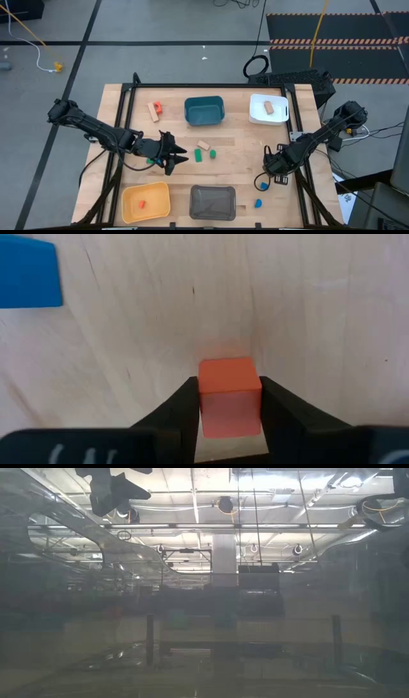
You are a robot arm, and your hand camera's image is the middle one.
- Length of the red-orange cube at (228,396) in centimetres? Tell me briefly.
- close to 3.9 centimeters
- What's the depth of the red-orange cube at (228,396) in this frame in centimetres? Tell me briefly.
- The red-orange cube at (228,396) sits about 8.7 centimeters away.
- For a 4 centimeters opening, is the red-orange cube at (228,396) narrow enough?
- Yes
